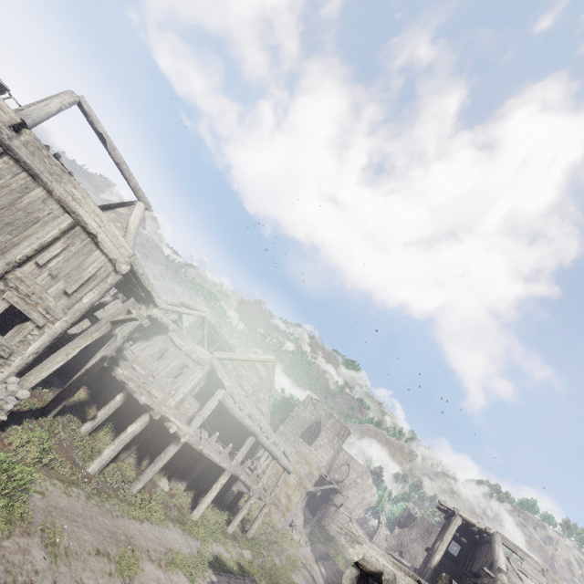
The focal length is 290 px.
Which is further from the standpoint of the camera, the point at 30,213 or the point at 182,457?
the point at 182,457

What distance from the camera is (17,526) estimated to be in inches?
242

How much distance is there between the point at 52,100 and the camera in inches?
399

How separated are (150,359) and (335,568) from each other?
31433mm

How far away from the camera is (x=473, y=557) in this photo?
796 inches

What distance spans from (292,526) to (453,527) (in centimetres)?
1717

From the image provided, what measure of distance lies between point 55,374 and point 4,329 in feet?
16.9

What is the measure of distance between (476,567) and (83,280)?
27.9 metres

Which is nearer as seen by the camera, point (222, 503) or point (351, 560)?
point (222, 503)

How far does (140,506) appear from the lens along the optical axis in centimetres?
1099

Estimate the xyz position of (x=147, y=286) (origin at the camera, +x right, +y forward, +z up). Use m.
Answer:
(-5.83, 11.77, 0.20)

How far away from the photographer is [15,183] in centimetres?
815

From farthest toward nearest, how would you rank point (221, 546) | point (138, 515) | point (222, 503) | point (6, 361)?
point (222, 503) → point (221, 546) → point (138, 515) → point (6, 361)

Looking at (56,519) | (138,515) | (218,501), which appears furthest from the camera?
(218,501)

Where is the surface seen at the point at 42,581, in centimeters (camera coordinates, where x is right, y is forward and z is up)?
(-485, 567, -563)

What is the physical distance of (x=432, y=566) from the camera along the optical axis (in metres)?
18.7

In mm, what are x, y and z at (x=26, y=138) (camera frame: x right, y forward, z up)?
(-7426, 8180, 4307)

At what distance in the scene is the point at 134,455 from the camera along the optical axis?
1382cm

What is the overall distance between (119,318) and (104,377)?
429 inches

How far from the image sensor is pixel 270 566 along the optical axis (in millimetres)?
17984

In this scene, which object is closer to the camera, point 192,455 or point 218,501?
point 192,455

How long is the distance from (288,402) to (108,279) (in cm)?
3514

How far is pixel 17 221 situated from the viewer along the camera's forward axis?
330 inches
